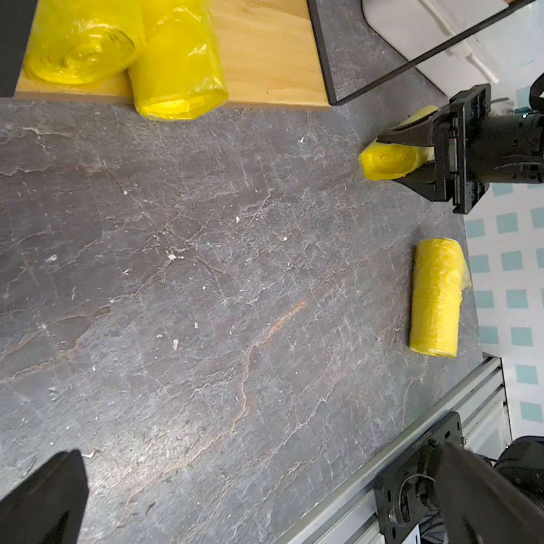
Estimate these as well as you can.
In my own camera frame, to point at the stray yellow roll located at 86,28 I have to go up.
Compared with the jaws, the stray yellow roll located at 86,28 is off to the left.
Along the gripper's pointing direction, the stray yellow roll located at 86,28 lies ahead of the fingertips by 12.8 cm.
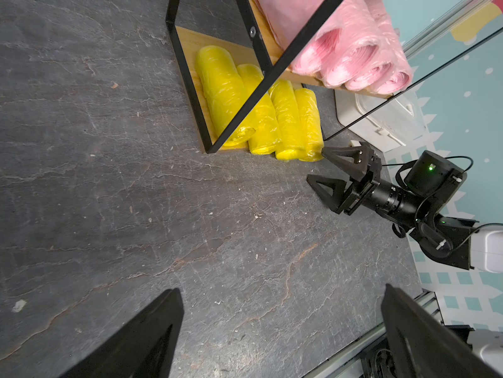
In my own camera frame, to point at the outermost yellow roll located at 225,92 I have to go up.
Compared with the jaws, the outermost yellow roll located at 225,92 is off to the left.
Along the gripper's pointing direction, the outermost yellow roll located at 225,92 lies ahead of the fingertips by 24.4 cm.
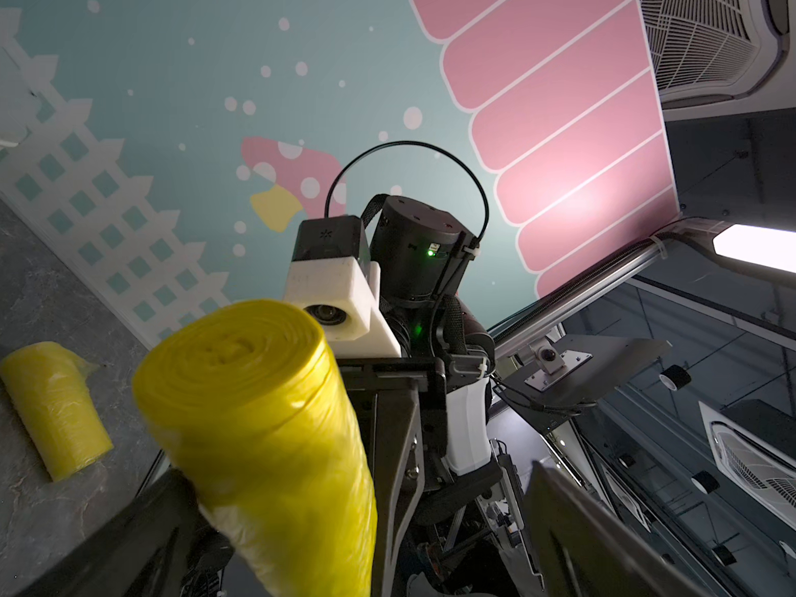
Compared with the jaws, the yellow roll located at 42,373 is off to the left.
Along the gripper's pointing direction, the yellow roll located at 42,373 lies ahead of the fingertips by 20.5 cm.
